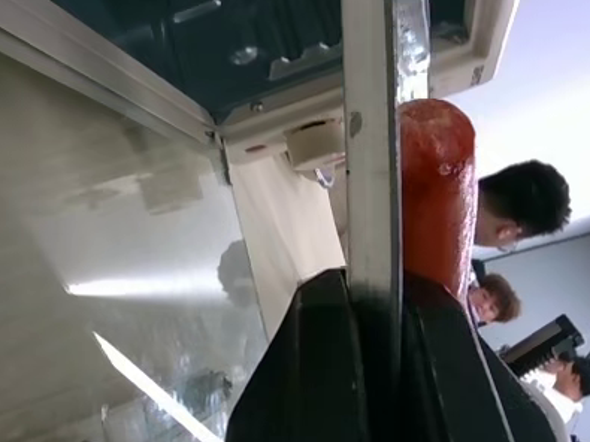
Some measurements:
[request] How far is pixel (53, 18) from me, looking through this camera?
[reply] Approximately 20.0 cm.
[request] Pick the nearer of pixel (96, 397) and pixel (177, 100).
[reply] Going with pixel (96, 397).
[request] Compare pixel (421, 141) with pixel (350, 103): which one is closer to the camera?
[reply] It looks like pixel (350, 103) is nearer.
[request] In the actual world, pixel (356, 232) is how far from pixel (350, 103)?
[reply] Just about 1.7 cm.
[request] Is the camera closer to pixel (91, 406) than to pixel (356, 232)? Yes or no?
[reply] No
